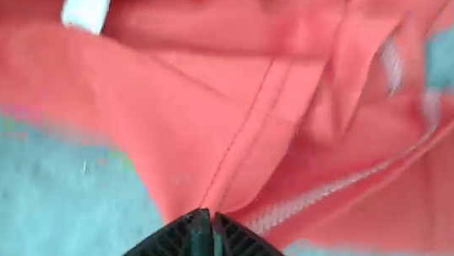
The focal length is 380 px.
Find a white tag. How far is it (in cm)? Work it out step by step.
Position in the image: (86, 3)
Endpoints: (65, 0), (107, 12)
Size in pixels = √((107 − 65)² + (12 − 0)²) = 44 px
Physical size ≈ 1.8 cm
Distance = focal length × physical size ÷ size in pixels = 380 × 1.8 ÷ 44 = 15.5 cm
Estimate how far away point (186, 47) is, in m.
0.159
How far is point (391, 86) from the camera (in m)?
0.172
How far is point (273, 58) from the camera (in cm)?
15.6
